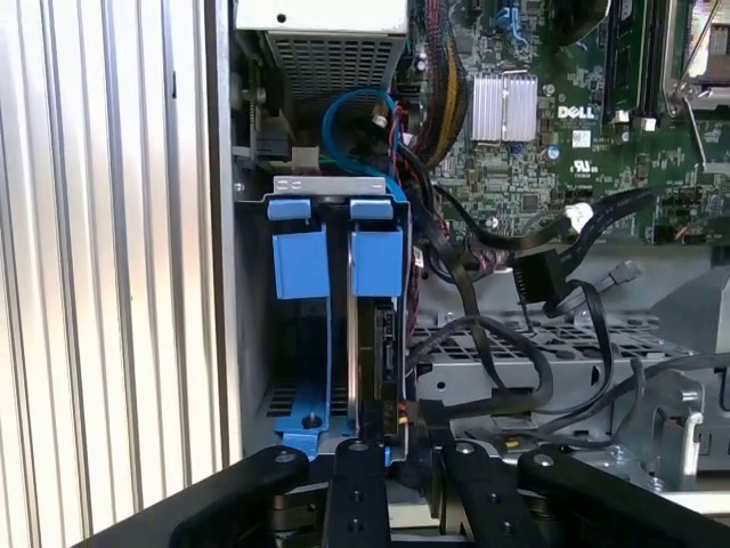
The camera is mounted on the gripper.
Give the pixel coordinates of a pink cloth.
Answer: not found
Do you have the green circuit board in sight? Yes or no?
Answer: yes
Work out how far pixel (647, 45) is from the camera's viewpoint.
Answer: approximately 28.9cm
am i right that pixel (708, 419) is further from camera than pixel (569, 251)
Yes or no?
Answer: no
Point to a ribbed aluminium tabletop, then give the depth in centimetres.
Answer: (103, 285), 33.3cm
